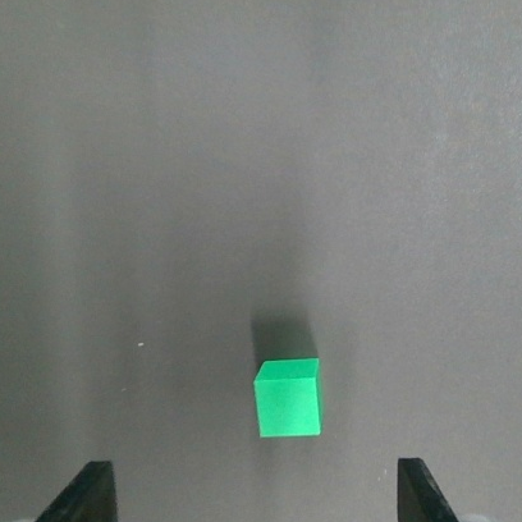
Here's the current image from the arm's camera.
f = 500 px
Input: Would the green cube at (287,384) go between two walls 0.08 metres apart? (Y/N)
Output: Y
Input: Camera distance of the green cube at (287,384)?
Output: 27.9 centimetres
